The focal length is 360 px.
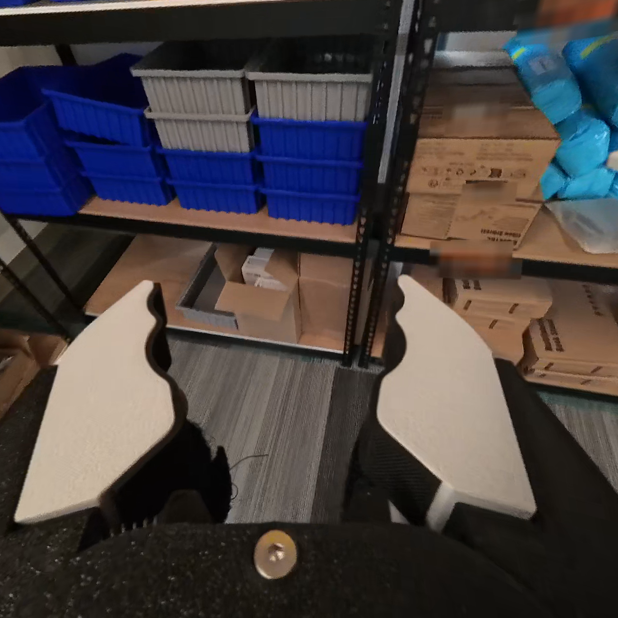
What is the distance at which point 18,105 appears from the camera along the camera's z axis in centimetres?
107.1

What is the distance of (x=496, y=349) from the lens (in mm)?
1244

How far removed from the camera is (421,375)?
86 mm

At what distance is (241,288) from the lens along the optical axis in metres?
1.198

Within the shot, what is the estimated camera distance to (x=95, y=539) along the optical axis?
0.184ft

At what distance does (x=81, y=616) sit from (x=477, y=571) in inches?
1.99

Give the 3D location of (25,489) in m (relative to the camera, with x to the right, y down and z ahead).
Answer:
(-0.049, 0.031, 0.058)

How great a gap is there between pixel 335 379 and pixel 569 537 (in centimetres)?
140.6

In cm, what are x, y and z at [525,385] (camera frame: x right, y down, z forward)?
(4.7, 1.7, 8.6)

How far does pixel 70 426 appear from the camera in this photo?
0.227ft

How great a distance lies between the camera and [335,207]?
98.6 cm

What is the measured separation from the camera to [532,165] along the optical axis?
0.793m

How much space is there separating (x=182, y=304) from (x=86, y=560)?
150.4cm

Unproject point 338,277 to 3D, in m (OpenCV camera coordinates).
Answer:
(0.084, -0.102, 1.187)

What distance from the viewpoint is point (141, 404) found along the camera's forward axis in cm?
7.5
